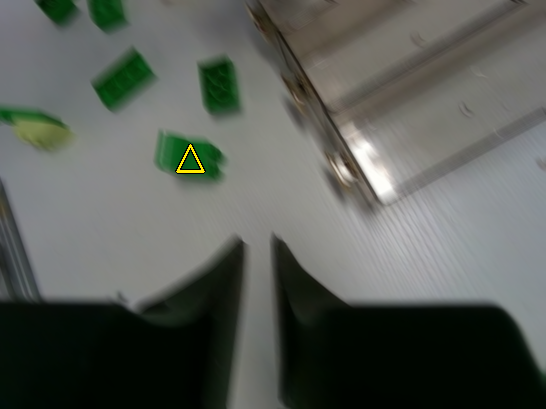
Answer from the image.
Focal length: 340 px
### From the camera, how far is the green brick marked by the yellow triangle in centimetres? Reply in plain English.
The camera is separated from the green brick marked by the yellow triangle by 30.4 centimetres.

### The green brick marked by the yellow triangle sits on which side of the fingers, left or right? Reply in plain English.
For alignment with the green brick marked by the yellow triangle, the direction of travel is left.

